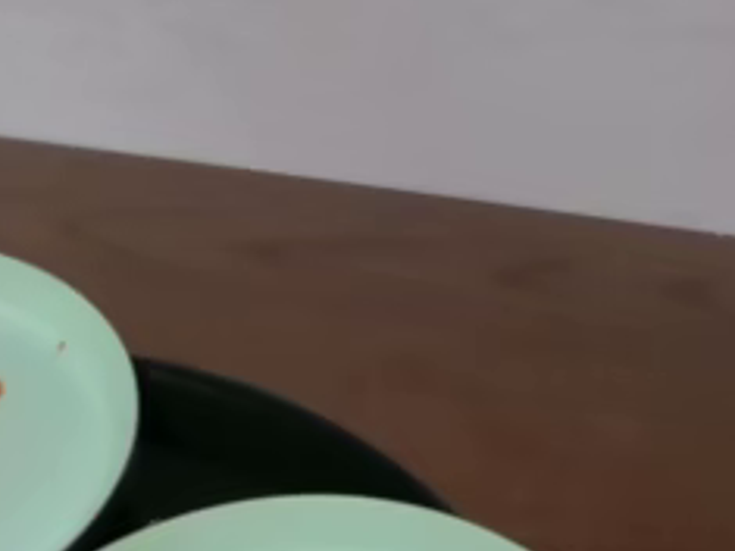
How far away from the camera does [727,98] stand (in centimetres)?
56.8

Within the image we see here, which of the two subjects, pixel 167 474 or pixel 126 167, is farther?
pixel 126 167

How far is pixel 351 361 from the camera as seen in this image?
17.67 inches

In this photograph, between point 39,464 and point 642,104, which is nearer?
point 39,464

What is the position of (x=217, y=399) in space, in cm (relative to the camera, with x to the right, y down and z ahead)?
(-5.7, 4.7, 37.9)

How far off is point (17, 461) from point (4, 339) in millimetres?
62

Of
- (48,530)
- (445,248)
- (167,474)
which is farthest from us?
(445,248)

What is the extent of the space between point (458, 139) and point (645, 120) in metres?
0.11

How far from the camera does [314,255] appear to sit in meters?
0.54

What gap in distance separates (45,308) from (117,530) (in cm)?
10.0

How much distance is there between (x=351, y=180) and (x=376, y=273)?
0.11 metres

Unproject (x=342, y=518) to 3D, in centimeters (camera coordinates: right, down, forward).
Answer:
(-0.8, 7.5, 30.8)

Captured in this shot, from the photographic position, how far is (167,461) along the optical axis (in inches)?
14.33

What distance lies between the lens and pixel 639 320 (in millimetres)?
507

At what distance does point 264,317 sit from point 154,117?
20.3cm

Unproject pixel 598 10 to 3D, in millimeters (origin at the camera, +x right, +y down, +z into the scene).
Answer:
(124, -141, 556)

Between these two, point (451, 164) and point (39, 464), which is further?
point (451, 164)

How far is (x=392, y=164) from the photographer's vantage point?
0.61 meters

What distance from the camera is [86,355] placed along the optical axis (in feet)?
1.22

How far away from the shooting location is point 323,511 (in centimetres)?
31.0

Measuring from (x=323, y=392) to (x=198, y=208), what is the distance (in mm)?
186

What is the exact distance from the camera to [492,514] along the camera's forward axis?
0.37 metres

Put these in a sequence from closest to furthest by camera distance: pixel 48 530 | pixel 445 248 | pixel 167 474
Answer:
pixel 48 530
pixel 167 474
pixel 445 248
